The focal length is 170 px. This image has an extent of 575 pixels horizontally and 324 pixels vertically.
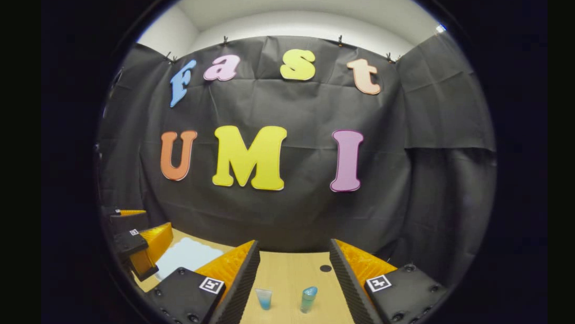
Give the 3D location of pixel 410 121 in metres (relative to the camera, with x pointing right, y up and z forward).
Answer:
(0.730, 0.284, 0.766)

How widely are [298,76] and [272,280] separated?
1.075 metres

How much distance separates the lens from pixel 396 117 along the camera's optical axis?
78.7 centimetres

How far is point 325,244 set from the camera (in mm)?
725

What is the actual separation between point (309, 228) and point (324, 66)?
0.972 metres

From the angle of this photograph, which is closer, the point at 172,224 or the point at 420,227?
the point at 420,227

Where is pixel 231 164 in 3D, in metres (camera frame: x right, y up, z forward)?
(-0.259, -0.012, 0.734)

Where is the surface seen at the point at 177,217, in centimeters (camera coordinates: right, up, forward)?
(-64.2, -35.1, 75.4)

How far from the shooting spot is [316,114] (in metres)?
0.747

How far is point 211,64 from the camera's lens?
0.796 meters

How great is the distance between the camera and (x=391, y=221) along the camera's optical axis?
0.731m

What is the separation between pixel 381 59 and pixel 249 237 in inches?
58.70

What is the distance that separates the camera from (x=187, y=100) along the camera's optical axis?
2.622ft

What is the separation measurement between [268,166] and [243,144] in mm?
166

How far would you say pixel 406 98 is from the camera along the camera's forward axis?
2.572 ft

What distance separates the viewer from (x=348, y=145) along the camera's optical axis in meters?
0.716

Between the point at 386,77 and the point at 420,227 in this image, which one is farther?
the point at 386,77

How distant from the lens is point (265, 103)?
759mm

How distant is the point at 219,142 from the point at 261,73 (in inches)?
18.50

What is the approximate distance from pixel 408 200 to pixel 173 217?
138.8 centimetres
